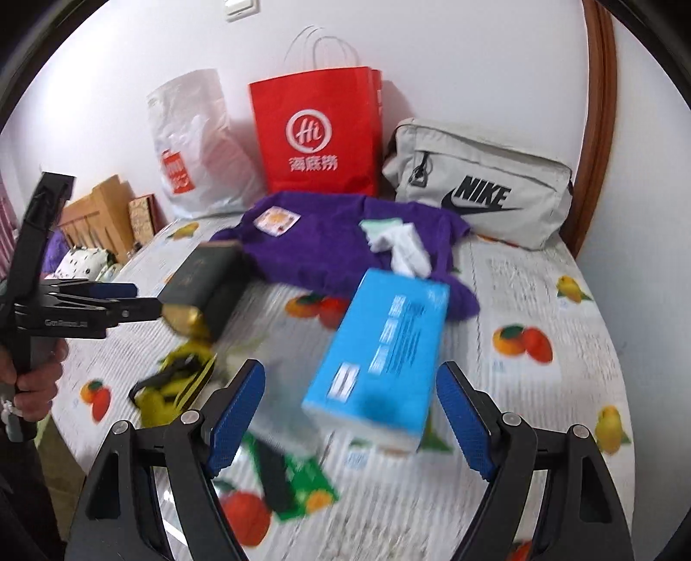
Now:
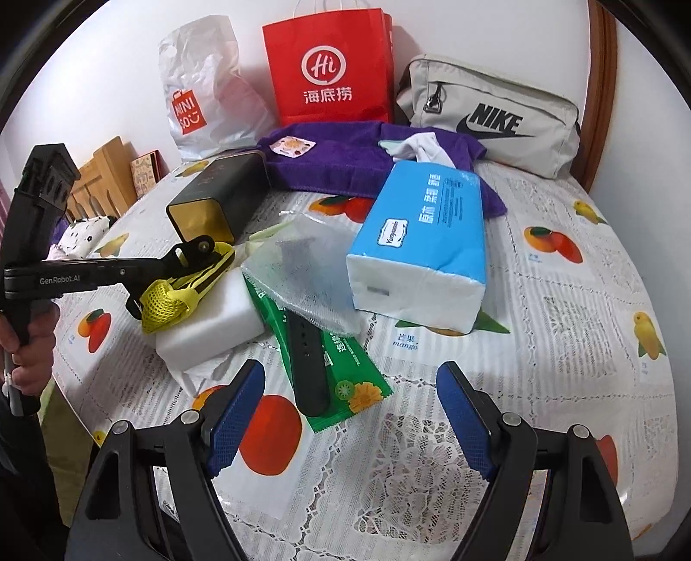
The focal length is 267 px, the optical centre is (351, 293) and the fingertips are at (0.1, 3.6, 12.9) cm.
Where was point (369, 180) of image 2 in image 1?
[341, 283]
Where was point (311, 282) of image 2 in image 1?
[276, 413]
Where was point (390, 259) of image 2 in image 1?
[338, 411]
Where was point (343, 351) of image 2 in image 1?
[300, 471]
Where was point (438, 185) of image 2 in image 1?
[399, 315]
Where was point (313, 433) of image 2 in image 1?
[278, 524]
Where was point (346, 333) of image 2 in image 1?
[304, 456]
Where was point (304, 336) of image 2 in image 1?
[270, 456]
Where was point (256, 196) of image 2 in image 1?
[236, 286]
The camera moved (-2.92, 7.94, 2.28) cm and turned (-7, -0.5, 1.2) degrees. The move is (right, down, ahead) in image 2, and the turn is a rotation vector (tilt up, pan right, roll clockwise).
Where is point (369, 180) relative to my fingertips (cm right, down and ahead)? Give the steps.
Same point in image 1: (341, 283)
Lens distortion: too large to triangulate
Estimated depth ≈ 28.3 cm
Right of the camera ≈ 2.0 cm
Down from the camera ≈ -12.9 cm
From the fingertips = (right, down, depth) − fingertips = (2.0, -12.9, 28.3) − (0.1, 3.6, 12.9) = (1.9, -16.5, 15.4) cm
Between the fingers? no
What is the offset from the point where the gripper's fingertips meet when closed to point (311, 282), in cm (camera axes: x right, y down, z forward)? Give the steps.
Same point in image 1: (276, 413)
Lens distortion: too large to triangulate
Estimated depth ≈ 18.9 cm
Right of the camera = (x − centre x) × depth ÷ focal length = (311 − 351) × 18.9 ÷ 267 = -2.8 cm
Down from the camera = (y − centre y) × depth ÷ focal length = (282 − 293) × 18.9 ÷ 267 = -0.8 cm
From the fingertips = (right, down, depth) − fingertips = (-2.8, -0.8, 18.9) − (0.1, 3.6, 12.9) = (-2.9, -4.4, 6.0) cm
Between the fingers? no
